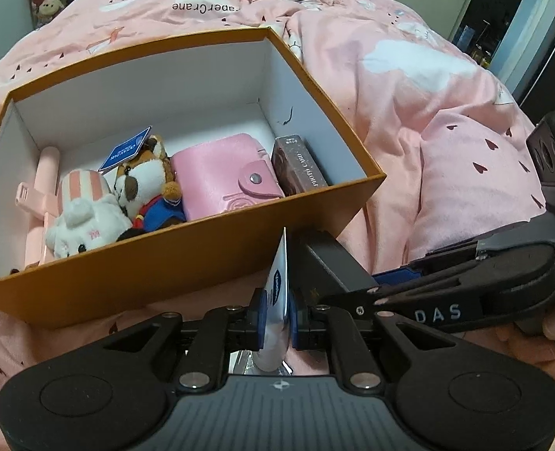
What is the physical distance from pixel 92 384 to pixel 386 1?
1621mm

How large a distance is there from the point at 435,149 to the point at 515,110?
0.613ft

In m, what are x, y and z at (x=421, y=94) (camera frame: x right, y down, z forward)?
(0.166, -0.153, 0.284)

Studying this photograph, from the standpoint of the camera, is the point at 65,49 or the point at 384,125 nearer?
the point at 384,125

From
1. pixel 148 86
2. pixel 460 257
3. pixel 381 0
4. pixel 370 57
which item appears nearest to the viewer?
pixel 460 257

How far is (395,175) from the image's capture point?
10.93 inches

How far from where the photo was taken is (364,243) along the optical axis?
0.878 ft

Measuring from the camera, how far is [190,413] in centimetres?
4.9

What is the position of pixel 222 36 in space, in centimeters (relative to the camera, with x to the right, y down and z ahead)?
(-5.8, -19.8, 25.7)

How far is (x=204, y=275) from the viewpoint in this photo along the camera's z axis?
216 mm

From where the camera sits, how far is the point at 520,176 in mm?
192

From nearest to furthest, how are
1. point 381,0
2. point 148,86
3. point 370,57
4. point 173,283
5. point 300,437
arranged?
point 300,437 < point 173,283 < point 148,86 < point 370,57 < point 381,0

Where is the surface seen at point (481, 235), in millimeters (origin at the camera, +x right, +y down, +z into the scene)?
(150, 7, 176)

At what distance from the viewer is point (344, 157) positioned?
22.4 cm

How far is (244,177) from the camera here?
0.768ft

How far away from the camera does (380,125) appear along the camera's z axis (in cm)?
28.5

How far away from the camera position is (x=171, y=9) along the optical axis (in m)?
0.509

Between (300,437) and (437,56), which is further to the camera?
(437,56)

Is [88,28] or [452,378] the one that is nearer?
[452,378]

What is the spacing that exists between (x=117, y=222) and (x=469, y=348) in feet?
0.740

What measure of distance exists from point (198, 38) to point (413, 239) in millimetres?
289

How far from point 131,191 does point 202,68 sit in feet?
0.545

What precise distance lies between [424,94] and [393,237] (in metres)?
0.180
